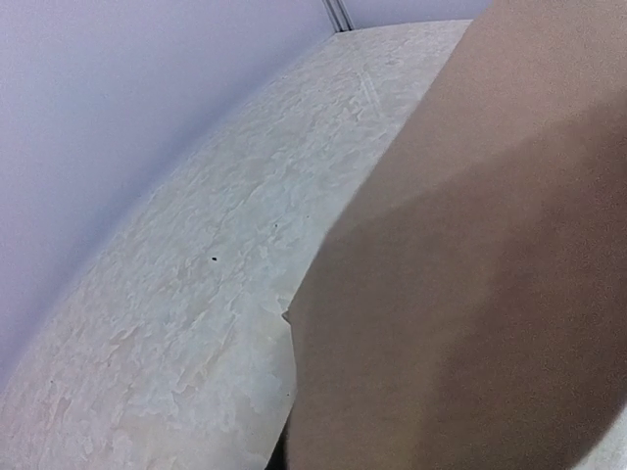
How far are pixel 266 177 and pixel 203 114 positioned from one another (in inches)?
10.87

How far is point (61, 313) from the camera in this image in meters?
0.389

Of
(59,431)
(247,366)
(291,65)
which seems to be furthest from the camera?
(291,65)

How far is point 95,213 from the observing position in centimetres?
46.0

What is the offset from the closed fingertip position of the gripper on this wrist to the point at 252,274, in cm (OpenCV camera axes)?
(-5.2, -1.9, 18.2)

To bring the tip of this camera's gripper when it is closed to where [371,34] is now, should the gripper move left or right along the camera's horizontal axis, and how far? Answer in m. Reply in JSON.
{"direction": "right", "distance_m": 0.104}

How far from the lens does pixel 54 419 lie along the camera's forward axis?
10.20 inches

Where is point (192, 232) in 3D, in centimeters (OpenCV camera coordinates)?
(-13.2, -0.3, 35.9)

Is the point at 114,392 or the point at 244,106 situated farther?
the point at 244,106

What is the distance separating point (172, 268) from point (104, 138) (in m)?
0.272

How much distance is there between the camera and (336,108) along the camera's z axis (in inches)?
16.00

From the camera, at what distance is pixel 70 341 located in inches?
13.18

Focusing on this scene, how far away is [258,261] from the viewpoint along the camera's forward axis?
11.18 inches

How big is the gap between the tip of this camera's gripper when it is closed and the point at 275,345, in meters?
0.133

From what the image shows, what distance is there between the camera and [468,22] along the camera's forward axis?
0.457 m

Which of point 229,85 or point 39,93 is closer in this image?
point 39,93

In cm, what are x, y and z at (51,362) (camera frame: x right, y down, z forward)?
(-32.9, 15.9, 32.5)

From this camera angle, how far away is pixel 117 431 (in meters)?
0.222

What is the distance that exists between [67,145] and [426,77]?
1.633 ft

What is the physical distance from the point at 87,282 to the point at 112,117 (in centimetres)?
24.5

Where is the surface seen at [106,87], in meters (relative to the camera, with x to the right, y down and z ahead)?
(-0.310, -0.220, 0.418)

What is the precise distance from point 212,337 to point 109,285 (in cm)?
21.2

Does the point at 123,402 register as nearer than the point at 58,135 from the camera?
Yes

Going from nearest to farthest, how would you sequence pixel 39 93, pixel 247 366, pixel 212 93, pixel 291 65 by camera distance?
pixel 247 366
pixel 39 93
pixel 212 93
pixel 291 65

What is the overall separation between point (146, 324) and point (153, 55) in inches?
16.25

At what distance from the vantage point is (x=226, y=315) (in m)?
0.259

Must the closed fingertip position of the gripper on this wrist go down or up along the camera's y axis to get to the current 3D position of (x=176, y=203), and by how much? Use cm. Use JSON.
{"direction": "up", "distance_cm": 9.3}
